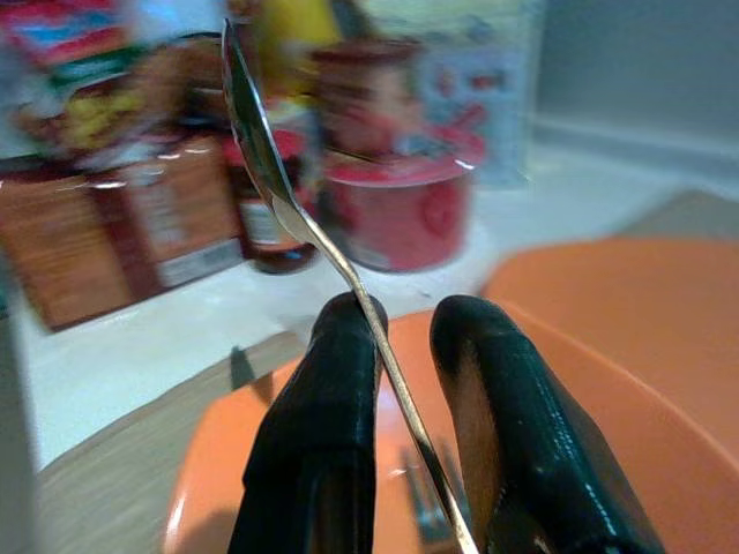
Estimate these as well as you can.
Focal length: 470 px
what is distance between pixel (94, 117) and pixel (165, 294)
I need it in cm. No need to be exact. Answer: ~15 centimetres
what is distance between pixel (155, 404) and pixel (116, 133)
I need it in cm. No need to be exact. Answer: ~19 centimetres
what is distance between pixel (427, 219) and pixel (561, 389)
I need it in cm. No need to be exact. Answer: ~30 centimetres
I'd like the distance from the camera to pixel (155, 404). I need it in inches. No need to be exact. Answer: ~11 inches
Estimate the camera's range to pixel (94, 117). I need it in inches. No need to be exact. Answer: ~13 inches
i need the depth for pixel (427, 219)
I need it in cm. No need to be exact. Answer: ~36 centimetres
